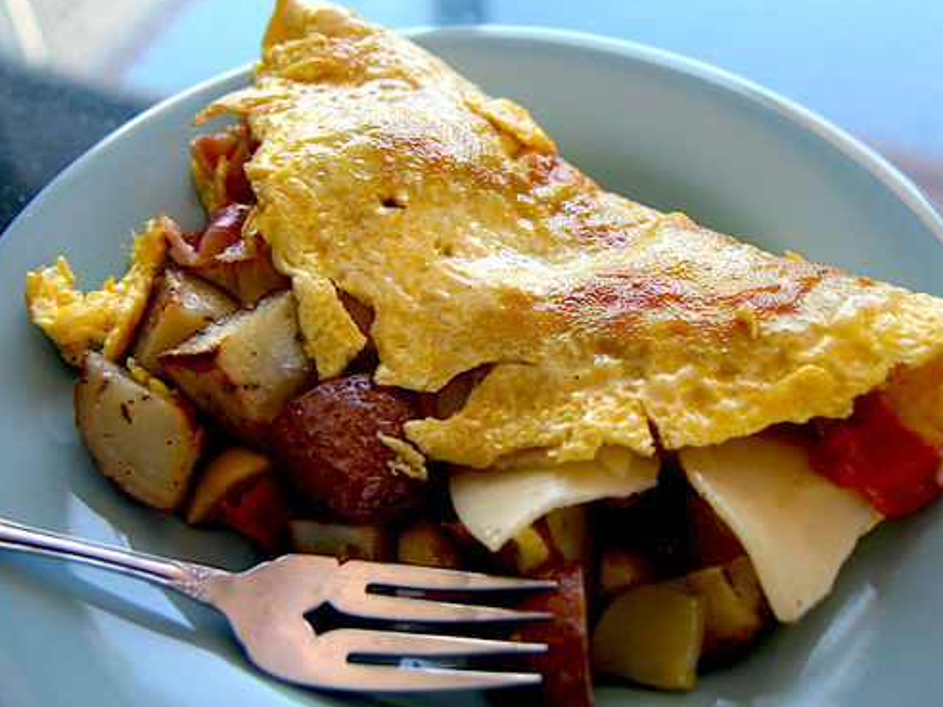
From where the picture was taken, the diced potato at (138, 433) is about 24.8 centimetres away.
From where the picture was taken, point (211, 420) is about 25.9 centimetres away.
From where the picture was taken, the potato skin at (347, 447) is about 23.5 centimetres away.
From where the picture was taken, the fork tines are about 21.8 centimetres away.
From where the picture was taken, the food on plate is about 24.3 centimetres away.
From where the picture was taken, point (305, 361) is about 25.2 centimetres away.
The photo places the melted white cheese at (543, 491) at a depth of 22.6 centimetres.
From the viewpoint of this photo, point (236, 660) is 22.0 centimetres away.
